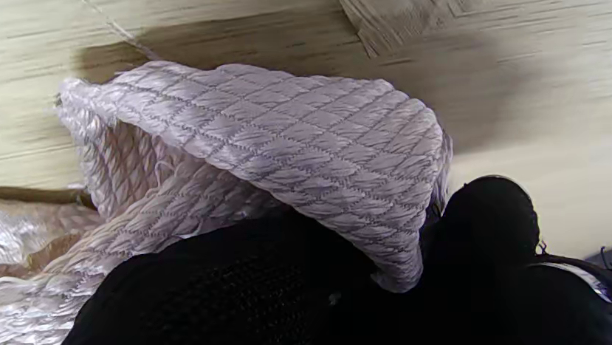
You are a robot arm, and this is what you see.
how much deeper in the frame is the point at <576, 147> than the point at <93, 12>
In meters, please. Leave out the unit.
0.096
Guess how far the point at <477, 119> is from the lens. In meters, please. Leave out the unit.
0.120
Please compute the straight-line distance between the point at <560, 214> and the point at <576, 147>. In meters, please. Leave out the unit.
0.138
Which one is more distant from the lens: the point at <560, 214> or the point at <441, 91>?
point at <560, 214>
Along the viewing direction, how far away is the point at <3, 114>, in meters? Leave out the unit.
0.078
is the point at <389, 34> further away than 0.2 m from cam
Nope
